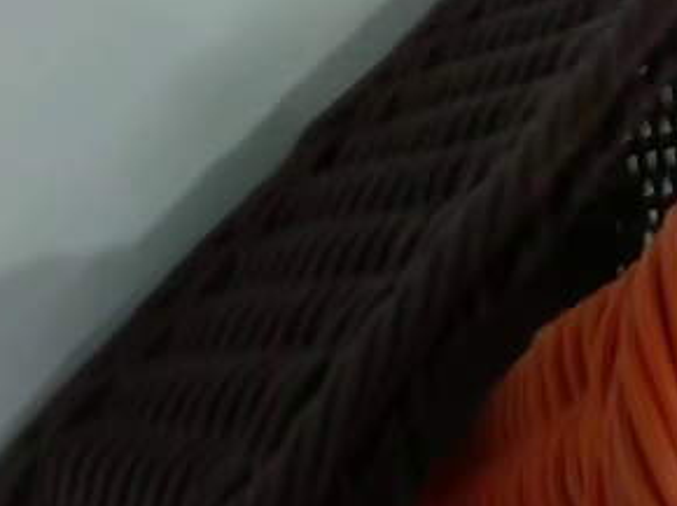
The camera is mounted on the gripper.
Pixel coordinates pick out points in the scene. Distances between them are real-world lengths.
how far is it the spot at pixel (204, 241) to the spot at pixel (363, 80)
65 mm

how far is it the spot at pixel (187, 388) to the spot at pixel (82, 362)
47 mm

how far is it the spot at pixel (334, 399) to the spot at pixel (61, 350)
94 mm

How much farther away does the spot at pixel (363, 80) sit than the spot at pixel (334, 399)?
137 mm

Which object has the greater depth, the spot at pixel (204, 241) or the spot at pixel (187, 388)?
The spot at pixel (204, 241)

Camera distance of the spot at pixel (82, 362)?
292 mm

